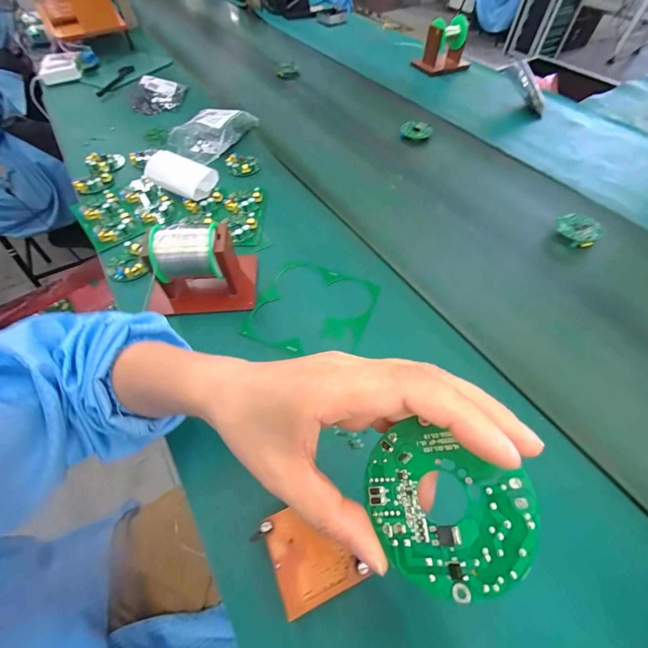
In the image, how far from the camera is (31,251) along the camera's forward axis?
1.340 m

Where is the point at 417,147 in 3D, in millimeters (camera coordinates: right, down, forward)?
(196, -371, 656)

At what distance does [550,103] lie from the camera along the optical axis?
29.21 inches

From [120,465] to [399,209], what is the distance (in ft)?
3.552

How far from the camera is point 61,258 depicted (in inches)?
54.89

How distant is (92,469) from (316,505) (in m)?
1.120

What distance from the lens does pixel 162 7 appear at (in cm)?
141.3

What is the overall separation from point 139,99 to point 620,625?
1.086 metres

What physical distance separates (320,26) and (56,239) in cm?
122.1

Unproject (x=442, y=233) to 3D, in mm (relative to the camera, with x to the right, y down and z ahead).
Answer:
(194, -148, 514)

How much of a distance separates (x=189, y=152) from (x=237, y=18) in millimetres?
992

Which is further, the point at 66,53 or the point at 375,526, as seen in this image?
the point at 66,53

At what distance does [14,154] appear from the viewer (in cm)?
89.8

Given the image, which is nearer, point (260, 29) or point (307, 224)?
point (307, 224)

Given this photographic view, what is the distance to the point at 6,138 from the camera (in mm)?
886

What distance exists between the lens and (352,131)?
2.291 ft

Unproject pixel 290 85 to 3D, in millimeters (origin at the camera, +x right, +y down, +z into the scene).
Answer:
(-91, -639, 836)

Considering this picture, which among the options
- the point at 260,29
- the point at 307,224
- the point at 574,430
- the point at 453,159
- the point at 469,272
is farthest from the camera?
the point at 260,29

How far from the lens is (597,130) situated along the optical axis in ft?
2.183

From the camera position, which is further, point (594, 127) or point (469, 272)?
point (594, 127)

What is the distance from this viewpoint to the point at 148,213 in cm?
51.6

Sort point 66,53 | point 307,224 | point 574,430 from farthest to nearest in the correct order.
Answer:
point 66,53
point 307,224
point 574,430

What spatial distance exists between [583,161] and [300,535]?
0.797 meters
